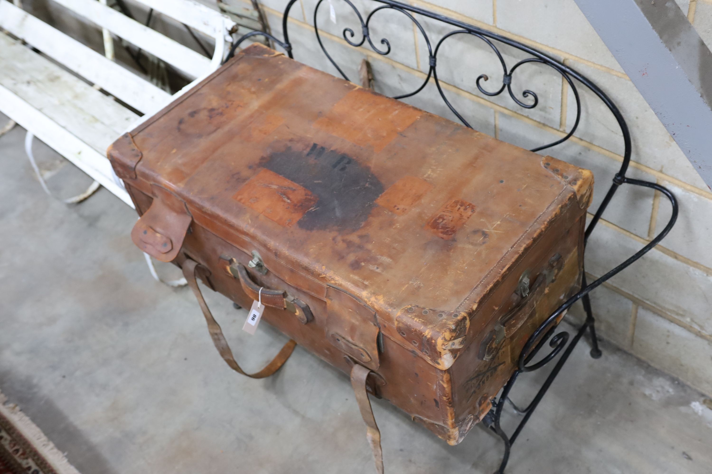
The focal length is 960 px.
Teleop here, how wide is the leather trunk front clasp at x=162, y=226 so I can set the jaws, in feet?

0.3 ft

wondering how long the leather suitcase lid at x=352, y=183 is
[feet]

2.5 ft

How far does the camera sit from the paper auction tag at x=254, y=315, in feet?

5.8 ft

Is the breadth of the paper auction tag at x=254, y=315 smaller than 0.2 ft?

Yes

